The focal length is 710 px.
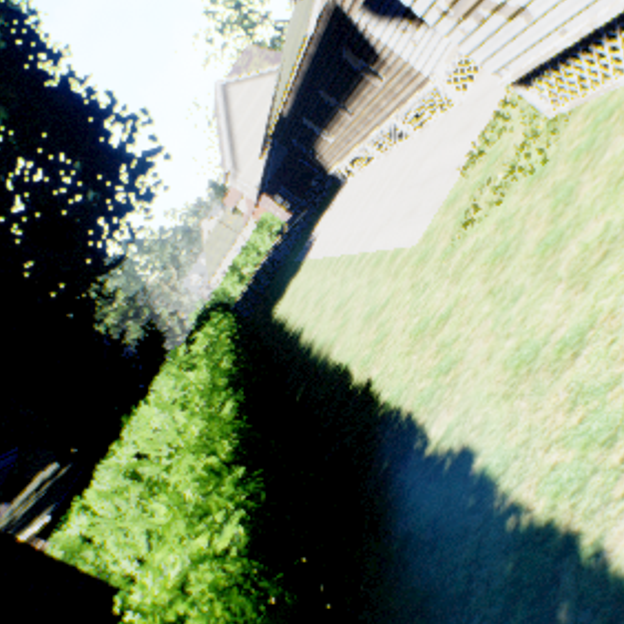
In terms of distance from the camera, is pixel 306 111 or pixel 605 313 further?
pixel 306 111

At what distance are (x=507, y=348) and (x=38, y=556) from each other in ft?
30.5

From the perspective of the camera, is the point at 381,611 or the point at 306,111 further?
the point at 306,111

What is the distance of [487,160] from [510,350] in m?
7.00

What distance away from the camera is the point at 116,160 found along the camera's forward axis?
34923 millimetres

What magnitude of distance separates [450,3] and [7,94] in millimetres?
22208

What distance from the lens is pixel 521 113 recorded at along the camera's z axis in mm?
13591

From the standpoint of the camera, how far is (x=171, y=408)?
797 inches

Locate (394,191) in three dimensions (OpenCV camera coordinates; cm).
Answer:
(267, -364, 2202)

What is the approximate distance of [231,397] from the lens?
11.7m

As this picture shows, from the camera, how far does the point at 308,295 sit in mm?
26168

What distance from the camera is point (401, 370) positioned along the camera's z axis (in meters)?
11.0

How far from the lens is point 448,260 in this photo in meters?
12.3

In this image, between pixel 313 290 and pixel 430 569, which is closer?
pixel 430 569

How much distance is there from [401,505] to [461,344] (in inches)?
95.9

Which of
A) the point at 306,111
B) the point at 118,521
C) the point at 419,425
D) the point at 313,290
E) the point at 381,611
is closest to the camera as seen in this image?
the point at 381,611

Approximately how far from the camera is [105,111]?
33.8m

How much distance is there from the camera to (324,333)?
1895cm

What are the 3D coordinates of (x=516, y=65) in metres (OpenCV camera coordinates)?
(3.13, -3.67, 10.69)

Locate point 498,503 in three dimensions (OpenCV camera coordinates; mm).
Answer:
(1708, 1741, 6142)

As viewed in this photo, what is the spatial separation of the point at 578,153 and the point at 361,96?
1608 cm

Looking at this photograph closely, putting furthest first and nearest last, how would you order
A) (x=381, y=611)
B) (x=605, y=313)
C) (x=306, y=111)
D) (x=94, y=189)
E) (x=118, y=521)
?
1. (x=94, y=189)
2. (x=306, y=111)
3. (x=118, y=521)
4. (x=605, y=313)
5. (x=381, y=611)

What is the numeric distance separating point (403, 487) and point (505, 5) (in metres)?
6.45
